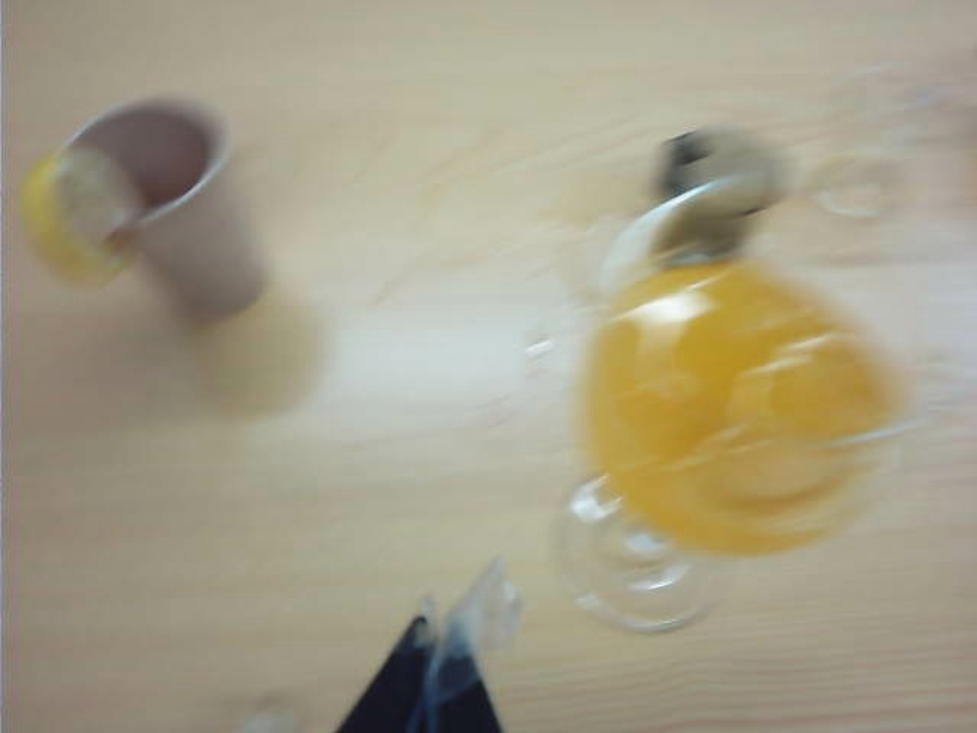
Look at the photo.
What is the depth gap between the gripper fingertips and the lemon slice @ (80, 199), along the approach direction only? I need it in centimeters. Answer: 21.7 centimeters
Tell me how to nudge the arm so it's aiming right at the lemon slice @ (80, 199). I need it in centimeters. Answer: Left by 16.6 centimeters, up by 0.1 centimeters
